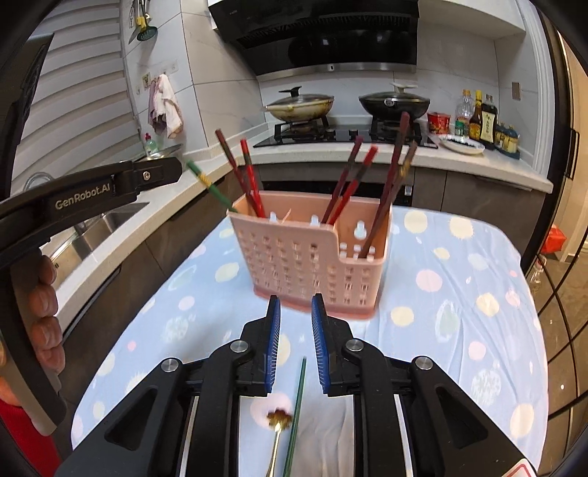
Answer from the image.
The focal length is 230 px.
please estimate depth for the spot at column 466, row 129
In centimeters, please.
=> 78.2 centimeters
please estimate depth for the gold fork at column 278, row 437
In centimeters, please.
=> 18.0 centimeters
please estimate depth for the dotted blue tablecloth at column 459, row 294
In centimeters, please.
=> 28.3 centimeters
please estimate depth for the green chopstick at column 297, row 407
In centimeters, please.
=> 20.6 centimeters
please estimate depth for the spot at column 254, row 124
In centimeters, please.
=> 118.1 centimeters
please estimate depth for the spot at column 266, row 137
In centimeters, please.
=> 109.8 centimeters
